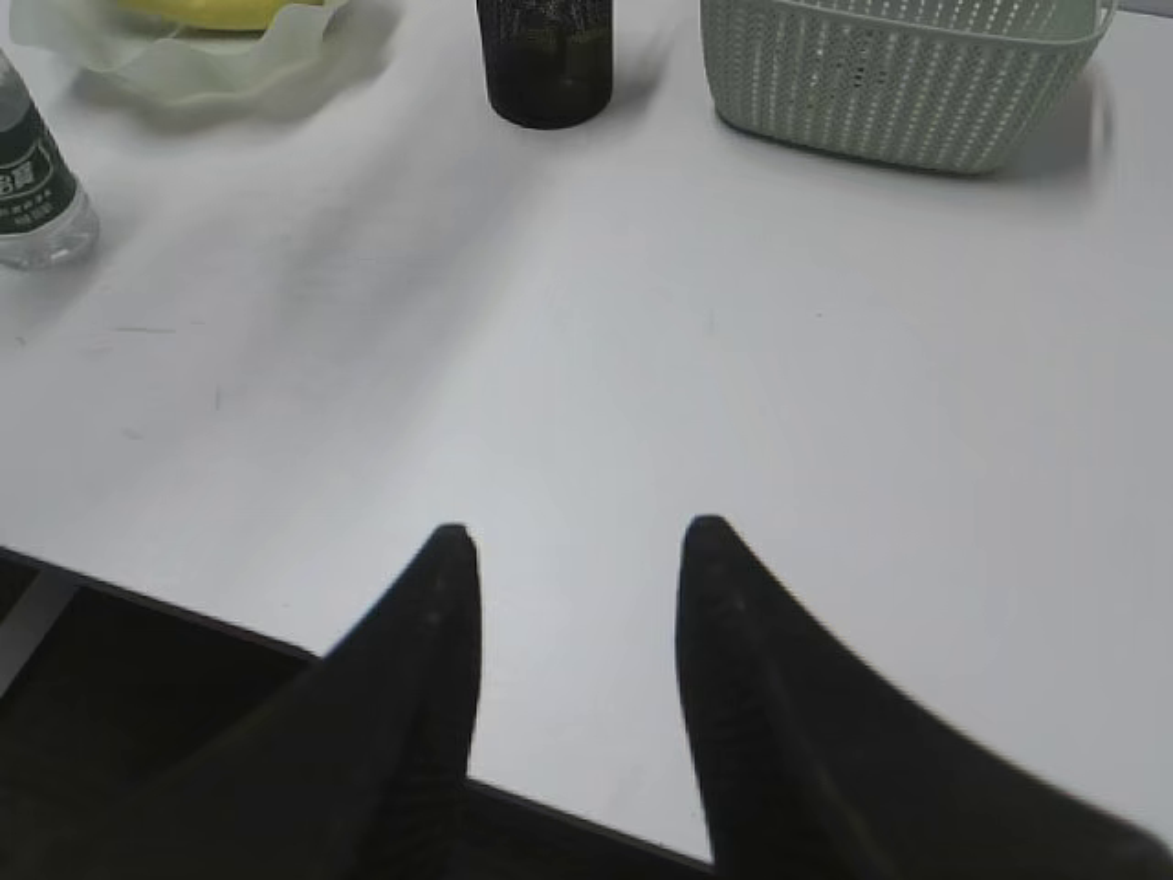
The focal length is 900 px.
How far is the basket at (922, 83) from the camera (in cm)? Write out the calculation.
Actual span ≈ 17.7 cm
Opposite edges: (710, 87), (1067, 87)
Span in pixels = 1067 - 710 = 357 px
Depth = focal length × actual span / span in pixels = 900 × 17.7 / 357 = 44.6 cm
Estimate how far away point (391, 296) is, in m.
0.447
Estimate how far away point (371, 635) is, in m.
0.088
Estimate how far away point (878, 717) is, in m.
0.076
